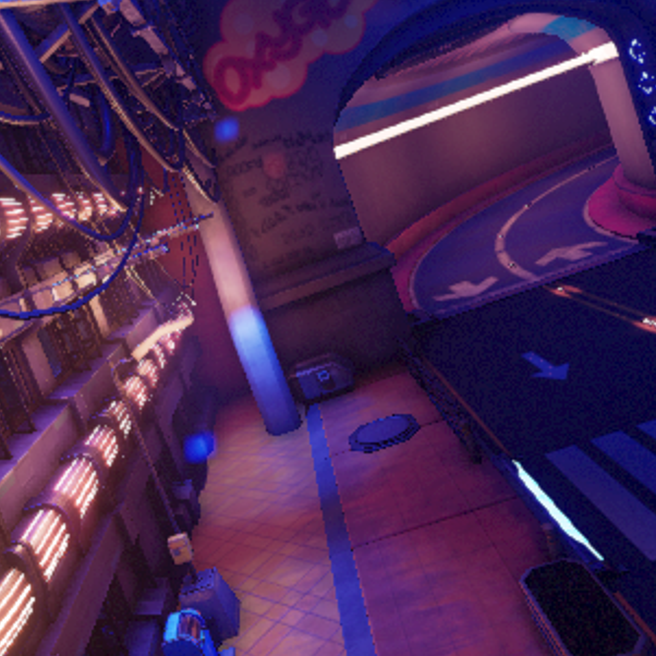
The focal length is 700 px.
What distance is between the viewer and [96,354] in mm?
16733

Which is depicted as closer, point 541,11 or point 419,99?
point 541,11

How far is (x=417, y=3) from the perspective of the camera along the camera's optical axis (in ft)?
80.9

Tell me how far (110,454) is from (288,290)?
13707mm

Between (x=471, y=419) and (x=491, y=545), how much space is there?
6.41 metres

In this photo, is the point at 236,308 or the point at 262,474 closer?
the point at 262,474

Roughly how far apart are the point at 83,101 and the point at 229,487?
12183mm

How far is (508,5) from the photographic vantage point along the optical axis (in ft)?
90.5

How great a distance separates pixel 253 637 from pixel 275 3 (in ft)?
66.8

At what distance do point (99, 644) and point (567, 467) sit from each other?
10.5 m

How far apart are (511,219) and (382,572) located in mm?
37476

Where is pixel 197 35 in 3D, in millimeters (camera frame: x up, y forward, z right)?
(9865, 22319, -4433)

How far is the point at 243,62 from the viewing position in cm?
2447

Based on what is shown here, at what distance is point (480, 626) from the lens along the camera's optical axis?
12469 millimetres

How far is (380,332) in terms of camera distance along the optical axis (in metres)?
26.6

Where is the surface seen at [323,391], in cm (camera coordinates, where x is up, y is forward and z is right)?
(-213, 2505, -33)

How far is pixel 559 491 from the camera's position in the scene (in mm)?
15953

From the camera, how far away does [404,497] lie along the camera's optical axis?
1716 cm

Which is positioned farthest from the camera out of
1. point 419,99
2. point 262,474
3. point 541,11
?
point 419,99

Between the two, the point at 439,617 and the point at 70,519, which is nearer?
the point at 70,519

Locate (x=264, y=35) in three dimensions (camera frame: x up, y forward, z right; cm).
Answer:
(1060, 2435, -234)

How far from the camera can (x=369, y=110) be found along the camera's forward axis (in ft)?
154

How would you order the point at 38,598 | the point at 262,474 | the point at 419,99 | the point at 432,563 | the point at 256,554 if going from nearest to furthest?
the point at 38,598
the point at 432,563
the point at 256,554
the point at 262,474
the point at 419,99
